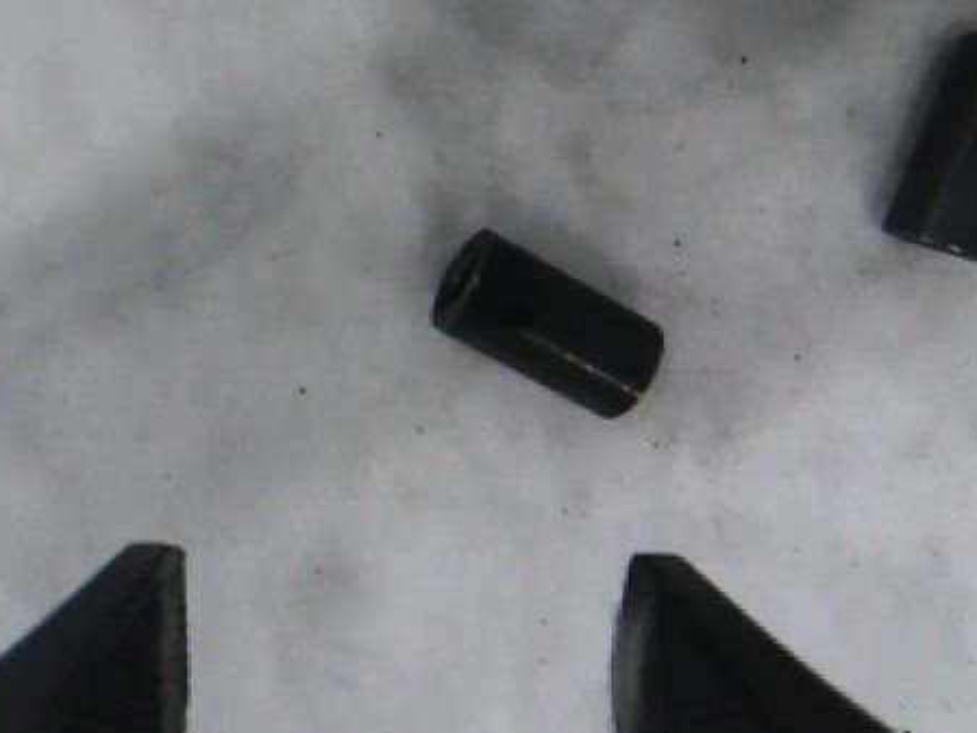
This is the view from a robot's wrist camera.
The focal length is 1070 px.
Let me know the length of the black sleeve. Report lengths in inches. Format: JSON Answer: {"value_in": 1.4}
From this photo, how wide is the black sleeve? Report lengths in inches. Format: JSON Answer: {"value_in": 0.7}
